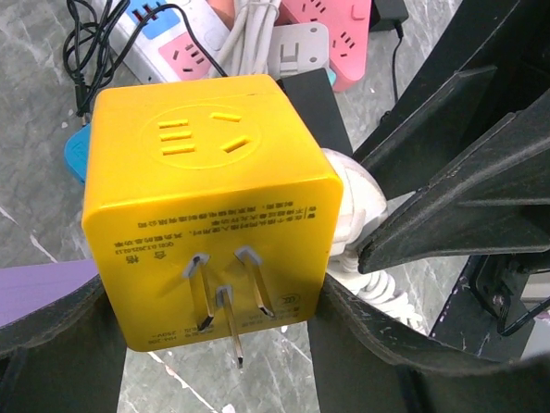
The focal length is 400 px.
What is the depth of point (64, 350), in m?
0.08
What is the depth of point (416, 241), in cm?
13.0
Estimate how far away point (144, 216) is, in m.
0.09
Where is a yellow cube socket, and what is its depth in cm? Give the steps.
Pixel: (213, 198)
Edge pixels: (82, 224), (339, 200)
Span in the image = sqrt((339 - 82)^2 + (224 - 200)^2) = 258 px
Physical span: about 5.8 cm
Depth = focal length * physical span / span in the image = 400 * 5.8 / 258 = 9.0 cm
